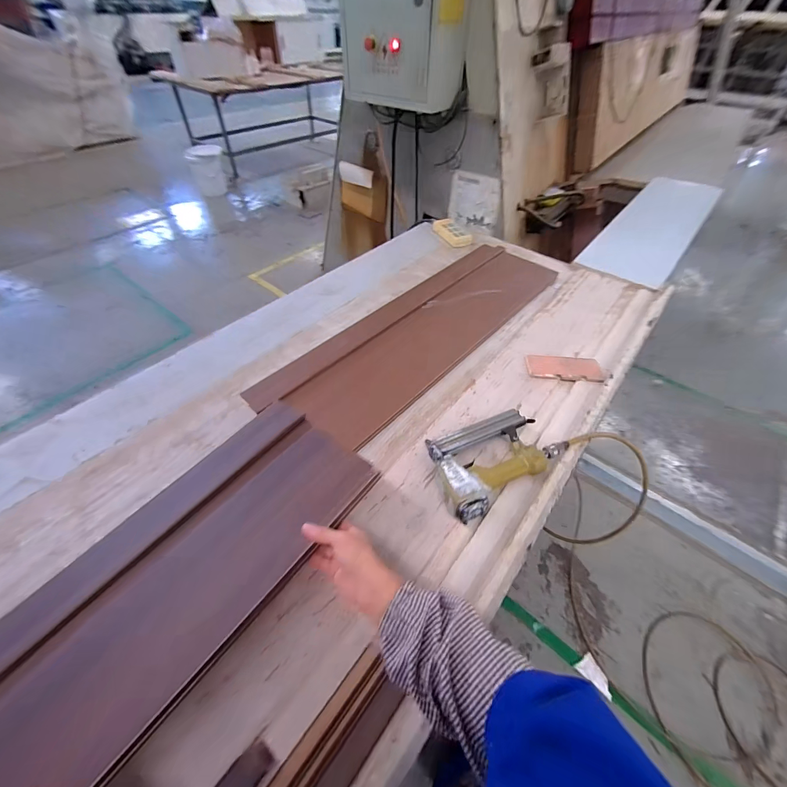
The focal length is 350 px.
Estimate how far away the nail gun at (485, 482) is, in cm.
65.2
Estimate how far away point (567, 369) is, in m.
0.844
